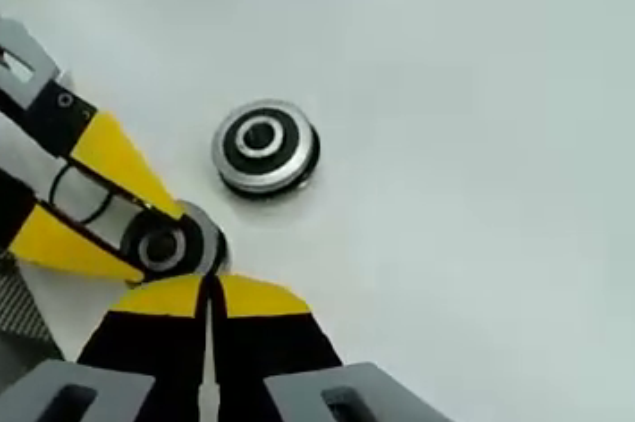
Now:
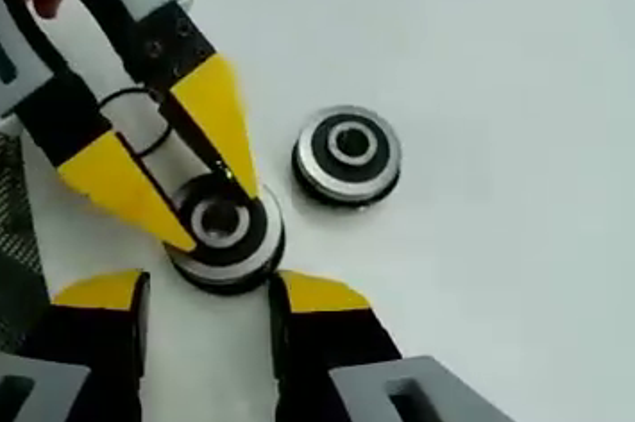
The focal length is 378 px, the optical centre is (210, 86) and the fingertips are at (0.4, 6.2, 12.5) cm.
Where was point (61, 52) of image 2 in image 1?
out of view
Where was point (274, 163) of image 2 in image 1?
[206, 177]
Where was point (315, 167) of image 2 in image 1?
[232, 170]
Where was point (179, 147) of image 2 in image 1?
[116, 198]
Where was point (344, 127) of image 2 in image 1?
[248, 126]
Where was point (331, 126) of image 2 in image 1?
[237, 128]
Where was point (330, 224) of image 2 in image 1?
[267, 215]
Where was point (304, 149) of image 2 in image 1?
[220, 157]
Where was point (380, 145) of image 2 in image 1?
[287, 129]
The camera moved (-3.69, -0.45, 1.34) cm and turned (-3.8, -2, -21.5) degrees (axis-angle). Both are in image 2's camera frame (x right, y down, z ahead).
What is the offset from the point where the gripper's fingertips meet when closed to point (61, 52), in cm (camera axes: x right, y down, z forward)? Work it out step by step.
Match in image 1: out of view, so can't triangulate
Depth ≈ 22.1 cm
Right of the camera ≈ -9.2 cm
Down from the camera ≈ -2.1 cm
From the fingertips = (right, down, depth) - fingertips = (-9.2, -2.1, 22.1) - (0.4, 6.2, 12.5) = (-9.6, -8.3, 9.6) cm
Between the fingers? no
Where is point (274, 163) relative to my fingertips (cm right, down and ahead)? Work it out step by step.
Match in image 1: (206, 177)
Lens distortion: small
Corrected for the turn = (206, 177) rotated by (3.8, 2, 21.5) degrees = (191, 146)
Parallax in x = 191 - 274 = -83 px
Pixels from centre = 191 - 210 = -19 px
Depth = (focal length × move right - pixels from centre × move ahead) / parallax = (378 × (-3.69) - (-19) × 1.34) / (-83) = (-1394.82 - (-25.46)) / (-83) = -1369.36 / (-83) = 16.5 cm
Right of the camera = (x - centre x) × depth / focal length = (274 - 210) × 16.5 / 378 = 2.8 cm
Down from the camera = (y - centre y) × depth / focal length = (163 - 86) × 16.5 / 378 = 3.4 cm
From the fingertips = (right, down, depth) - fingertips = (2.8, 3.4, 16.5) - (0.4, 6.2, 12.5) = (2.4, -2.8, 4.0) cm
Between the fingers? no
